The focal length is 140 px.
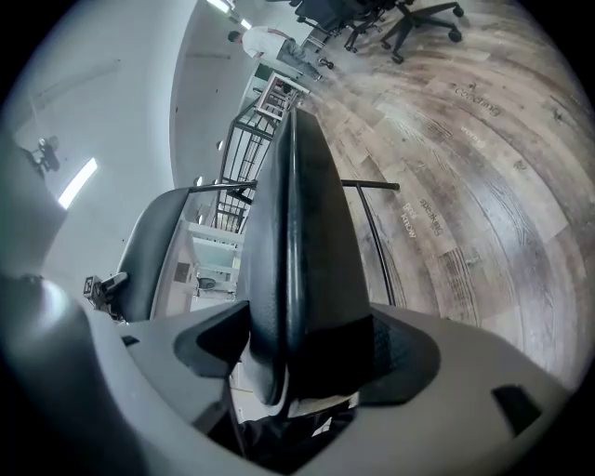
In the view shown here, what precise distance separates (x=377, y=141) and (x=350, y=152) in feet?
0.590

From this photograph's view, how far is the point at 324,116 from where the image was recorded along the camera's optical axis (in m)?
1.101

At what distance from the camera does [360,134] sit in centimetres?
64.1

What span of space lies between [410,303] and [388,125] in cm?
72.0

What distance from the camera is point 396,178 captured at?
43.2 cm

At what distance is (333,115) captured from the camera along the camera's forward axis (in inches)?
37.86

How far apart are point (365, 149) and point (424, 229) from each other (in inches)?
19.05

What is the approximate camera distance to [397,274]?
1.199ft

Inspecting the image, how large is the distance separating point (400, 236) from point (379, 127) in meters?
0.546

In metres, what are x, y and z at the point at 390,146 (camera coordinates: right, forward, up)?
(0.383, 0.465, 0.366)

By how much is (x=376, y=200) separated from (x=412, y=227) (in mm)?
180

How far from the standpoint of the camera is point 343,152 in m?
0.742

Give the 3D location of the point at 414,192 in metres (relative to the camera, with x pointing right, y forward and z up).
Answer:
(0.371, 0.367, 0.134)

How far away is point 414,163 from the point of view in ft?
1.225

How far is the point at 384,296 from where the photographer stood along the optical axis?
38.5cm

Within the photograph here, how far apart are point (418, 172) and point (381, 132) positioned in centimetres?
31.3

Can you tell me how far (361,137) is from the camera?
63.2 cm

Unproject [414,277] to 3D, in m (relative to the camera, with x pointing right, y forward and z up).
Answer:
(0.324, 0.320, -0.121)
